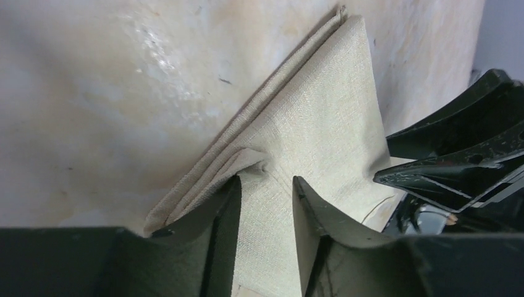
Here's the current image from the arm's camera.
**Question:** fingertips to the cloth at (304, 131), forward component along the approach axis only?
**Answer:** ~4.0 cm

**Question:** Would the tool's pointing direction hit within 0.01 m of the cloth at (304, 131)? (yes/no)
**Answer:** no

